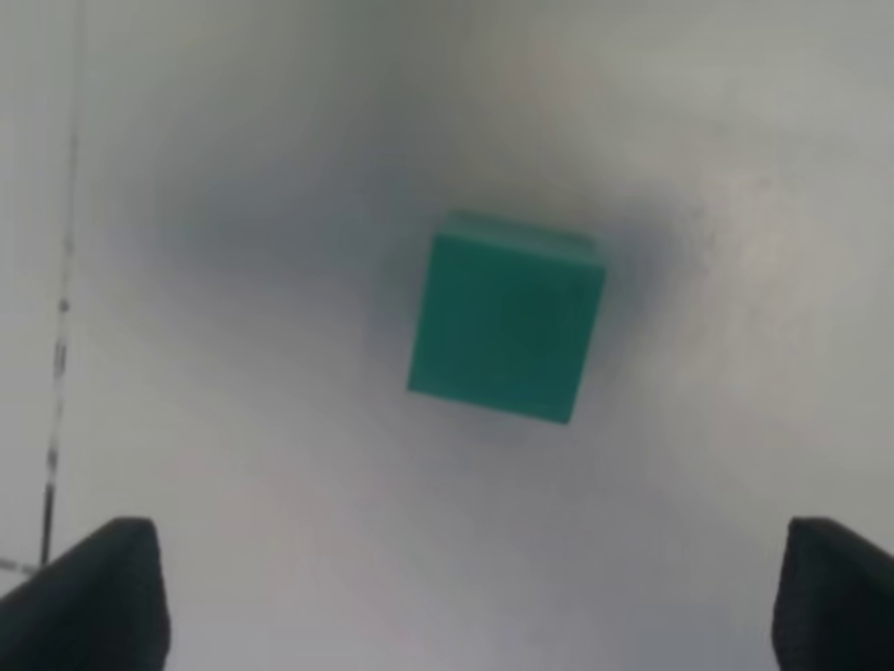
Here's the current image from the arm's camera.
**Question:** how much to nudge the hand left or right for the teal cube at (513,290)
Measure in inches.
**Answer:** right by 0.4

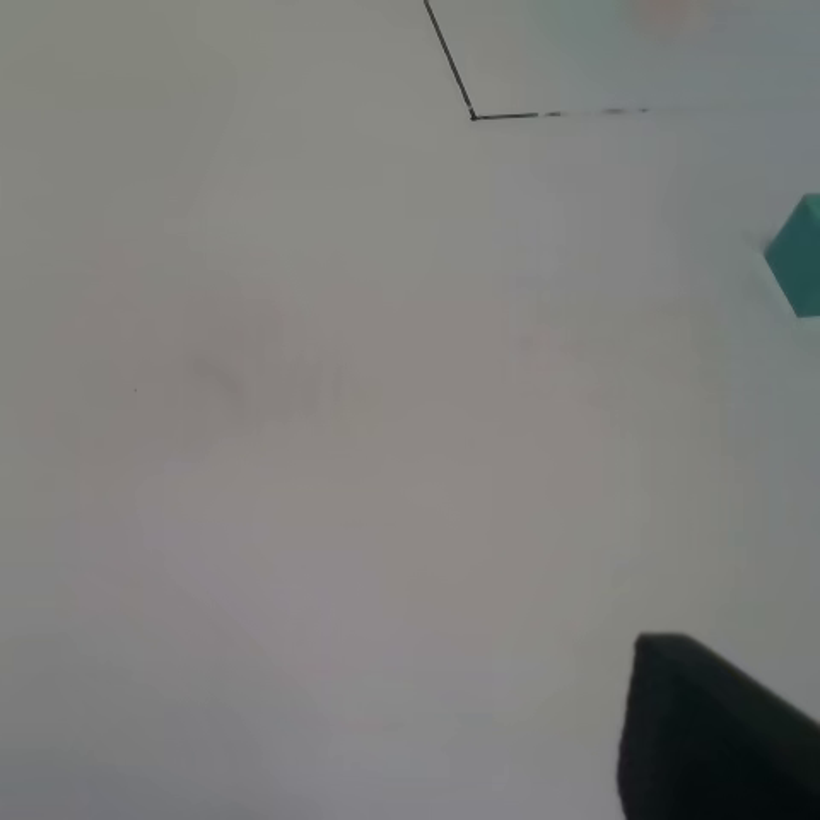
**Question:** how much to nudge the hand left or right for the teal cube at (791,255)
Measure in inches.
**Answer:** right by 8.9

